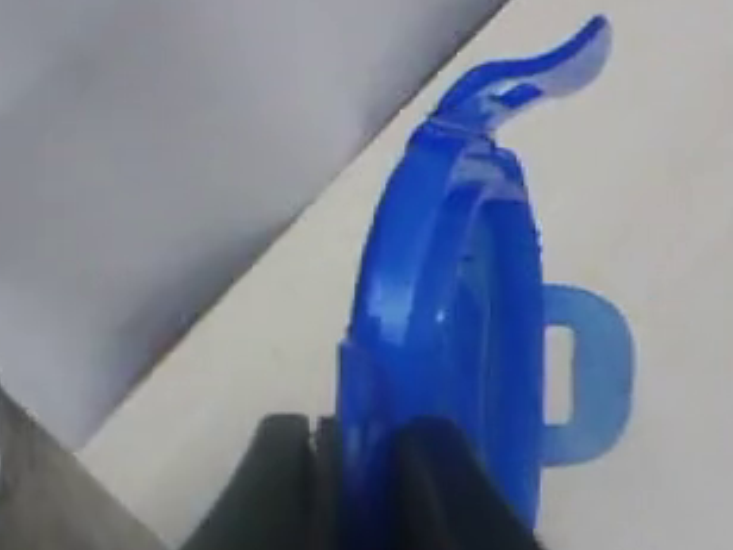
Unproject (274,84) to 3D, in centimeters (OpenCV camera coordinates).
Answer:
(-3.7, -7.6, 46.6)

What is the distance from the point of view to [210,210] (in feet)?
1.549

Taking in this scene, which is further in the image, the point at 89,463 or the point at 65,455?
the point at 89,463

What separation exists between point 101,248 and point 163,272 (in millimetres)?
32

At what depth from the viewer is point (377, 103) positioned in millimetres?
503

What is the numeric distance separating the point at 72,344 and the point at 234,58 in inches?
5.05

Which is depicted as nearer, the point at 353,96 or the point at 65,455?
the point at 65,455

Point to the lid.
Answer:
[462, 277]

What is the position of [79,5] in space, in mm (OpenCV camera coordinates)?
(-99, -93, 402)

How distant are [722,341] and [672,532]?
6.6cm

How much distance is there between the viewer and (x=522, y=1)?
508 millimetres

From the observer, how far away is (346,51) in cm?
48.2

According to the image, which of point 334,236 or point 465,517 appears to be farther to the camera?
point 334,236

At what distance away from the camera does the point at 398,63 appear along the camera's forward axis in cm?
50.1

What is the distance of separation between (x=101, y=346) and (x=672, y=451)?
228 mm

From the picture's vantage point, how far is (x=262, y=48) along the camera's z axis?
45.5cm

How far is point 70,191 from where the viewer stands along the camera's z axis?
0.430 meters

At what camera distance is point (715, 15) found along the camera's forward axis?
18.09 inches
